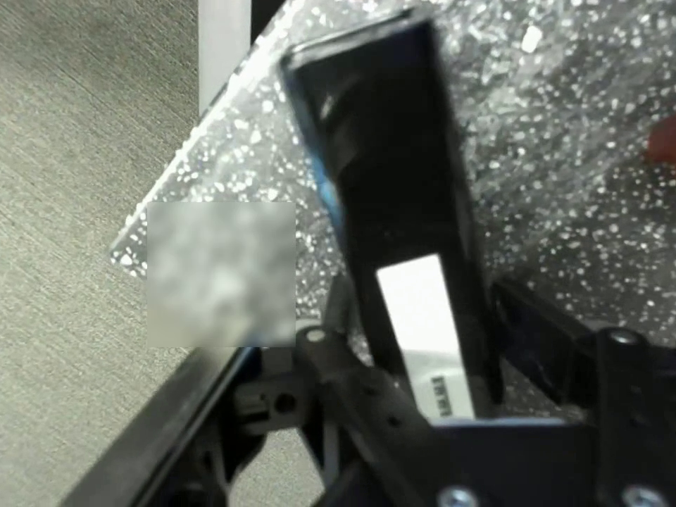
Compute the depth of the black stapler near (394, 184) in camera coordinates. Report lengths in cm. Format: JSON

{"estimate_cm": 12.7}

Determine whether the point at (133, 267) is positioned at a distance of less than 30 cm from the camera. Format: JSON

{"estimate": true}

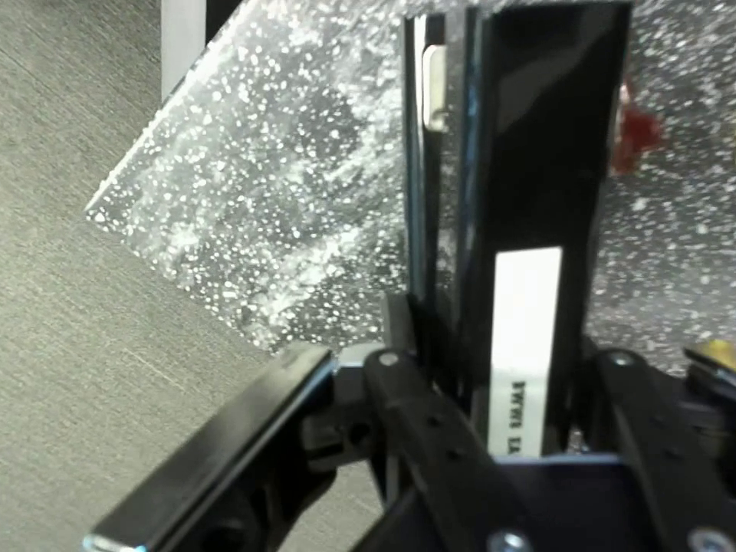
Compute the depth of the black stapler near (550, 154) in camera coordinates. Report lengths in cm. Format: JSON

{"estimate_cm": 9.8}

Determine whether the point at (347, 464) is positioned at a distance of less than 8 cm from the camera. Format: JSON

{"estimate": false}

